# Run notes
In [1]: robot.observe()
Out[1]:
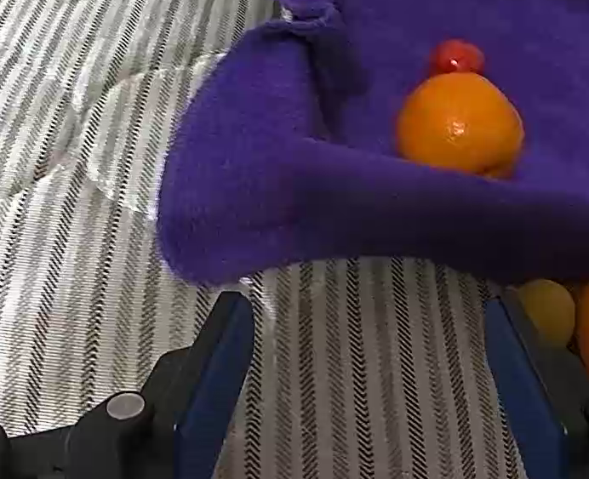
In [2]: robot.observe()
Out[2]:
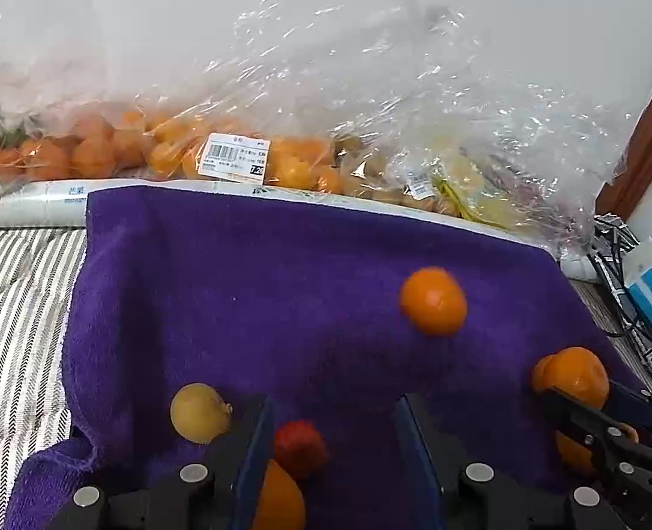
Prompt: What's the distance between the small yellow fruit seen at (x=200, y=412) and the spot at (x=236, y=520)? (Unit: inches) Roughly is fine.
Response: 3 inches.

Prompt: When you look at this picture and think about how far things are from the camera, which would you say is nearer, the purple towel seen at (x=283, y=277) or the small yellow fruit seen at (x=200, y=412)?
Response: The small yellow fruit.

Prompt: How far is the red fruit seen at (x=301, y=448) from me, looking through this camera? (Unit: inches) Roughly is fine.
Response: 5 inches.

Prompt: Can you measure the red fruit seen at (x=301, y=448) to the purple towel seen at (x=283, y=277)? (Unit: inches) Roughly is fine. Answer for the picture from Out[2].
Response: 4 inches.

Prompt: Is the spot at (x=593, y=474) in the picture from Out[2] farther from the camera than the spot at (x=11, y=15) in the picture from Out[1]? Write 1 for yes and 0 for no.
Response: 0

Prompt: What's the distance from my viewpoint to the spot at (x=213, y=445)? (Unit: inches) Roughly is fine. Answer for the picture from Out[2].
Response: 3 inches.

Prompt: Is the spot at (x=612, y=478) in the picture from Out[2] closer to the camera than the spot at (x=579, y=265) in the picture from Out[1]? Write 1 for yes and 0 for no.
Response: 1

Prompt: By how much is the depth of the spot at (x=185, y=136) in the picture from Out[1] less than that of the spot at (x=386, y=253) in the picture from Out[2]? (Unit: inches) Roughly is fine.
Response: 4 inches.

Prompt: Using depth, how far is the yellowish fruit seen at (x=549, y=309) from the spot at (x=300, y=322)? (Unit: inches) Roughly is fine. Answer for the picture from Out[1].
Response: 3 inches.

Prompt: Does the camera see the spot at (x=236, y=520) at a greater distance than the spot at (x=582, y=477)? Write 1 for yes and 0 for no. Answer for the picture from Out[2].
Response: 0

